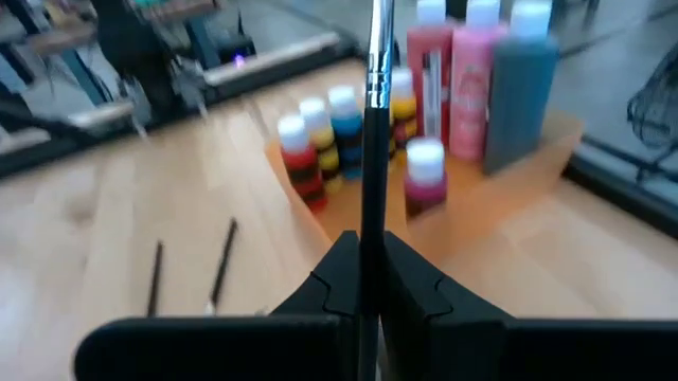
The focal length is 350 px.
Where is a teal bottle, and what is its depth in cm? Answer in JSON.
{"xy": [525, 52], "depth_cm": 26.6}
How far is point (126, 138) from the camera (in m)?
0.587
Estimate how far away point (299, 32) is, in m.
3.739
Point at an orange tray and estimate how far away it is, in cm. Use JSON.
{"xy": [485, 199], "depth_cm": 27.5}
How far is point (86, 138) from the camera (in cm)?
56.8
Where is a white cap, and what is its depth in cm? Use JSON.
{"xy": [425, 147], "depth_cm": 25.2}
